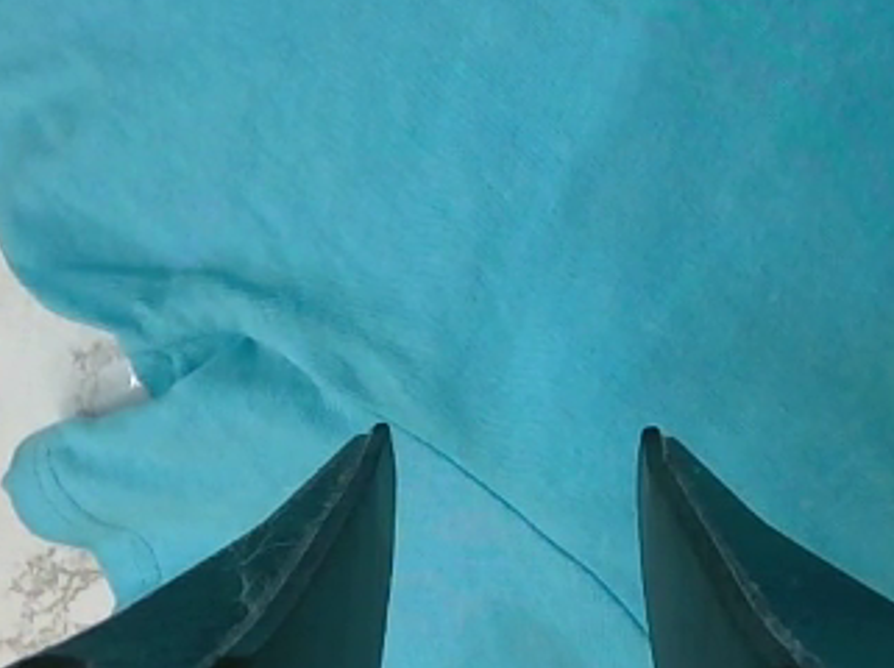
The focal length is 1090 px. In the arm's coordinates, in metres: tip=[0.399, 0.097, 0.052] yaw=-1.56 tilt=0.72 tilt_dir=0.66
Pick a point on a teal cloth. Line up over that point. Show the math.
Teal cloth: pixel (861, 62)
Spot straight below the gripper: (626, 373)
Gap right in the picture ≈ 0.035 m
Gap up in the picture ≈ 0.053 m
Picture right, in the arm's axes = (cos(yaw), sin(yaw)) = (cos(-1.56), sin(-1.56)) = (0.011, -1.000)
Picture up, in the arm's axes = (-sin(yaw), cos(yaw)) = (1.000, 0.011)
Move = gap right × picture right + gap up × picture up = 0.035 × (0.011, -1.000) + 0.053 × (1.000, 0.011) = (0.053, -0.034) m
Goal = tip + move = (0.399, 0.097) + (0.053, -0.034) = (0.452, 0.063) m
Length of the move = √(0.053² + (-0.034)²) = 0.063 m
Already lined up (within 0.02 m)? 0.063 ≥ 0.02, so no
